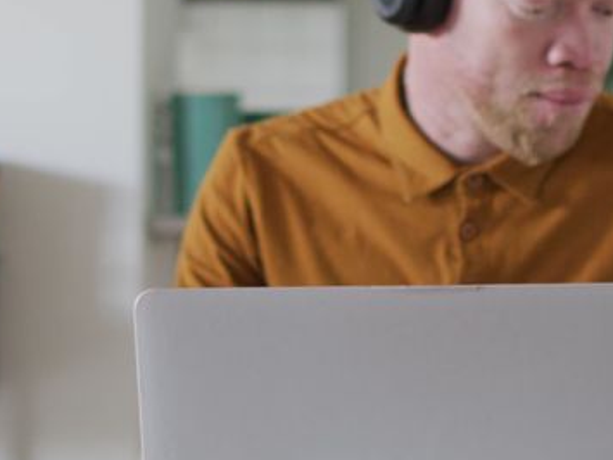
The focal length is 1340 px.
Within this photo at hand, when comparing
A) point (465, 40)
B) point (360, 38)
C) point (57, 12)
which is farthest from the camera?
point (360, 38)

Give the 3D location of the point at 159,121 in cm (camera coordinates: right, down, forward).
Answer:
(-27, -20, 255)

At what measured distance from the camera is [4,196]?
2487 millimetres

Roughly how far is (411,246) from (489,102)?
168 millimetres

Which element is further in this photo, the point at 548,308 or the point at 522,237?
the point at 522,237

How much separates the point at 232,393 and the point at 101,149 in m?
1.73

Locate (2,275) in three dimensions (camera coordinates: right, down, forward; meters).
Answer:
(-0.54, 0.08, 2.51)

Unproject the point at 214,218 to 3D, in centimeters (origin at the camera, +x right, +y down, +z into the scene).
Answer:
(-9, -1, 139)

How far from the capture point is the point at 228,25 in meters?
5.30

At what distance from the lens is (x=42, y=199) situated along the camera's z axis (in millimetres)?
2484

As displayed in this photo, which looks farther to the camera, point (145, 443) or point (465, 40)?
point (465, 40)

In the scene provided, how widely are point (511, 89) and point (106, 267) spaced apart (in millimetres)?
1358

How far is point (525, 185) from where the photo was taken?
135 centimetres

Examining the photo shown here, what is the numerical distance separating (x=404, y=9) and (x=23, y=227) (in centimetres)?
136

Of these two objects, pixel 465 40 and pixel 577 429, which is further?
pixel 465 40

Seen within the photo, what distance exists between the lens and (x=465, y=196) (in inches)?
52.8

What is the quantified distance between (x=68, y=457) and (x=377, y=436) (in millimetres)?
1826

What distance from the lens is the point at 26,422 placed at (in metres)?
2.53

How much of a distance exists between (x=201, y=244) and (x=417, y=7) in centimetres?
33

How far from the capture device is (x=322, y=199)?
1.38 m

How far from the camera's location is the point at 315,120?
1.44 meters

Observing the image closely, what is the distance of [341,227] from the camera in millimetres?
1367

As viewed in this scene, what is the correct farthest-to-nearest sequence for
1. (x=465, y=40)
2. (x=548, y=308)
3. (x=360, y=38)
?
(x=360, y=38), (x=465, y=40), (x=548, y=308)
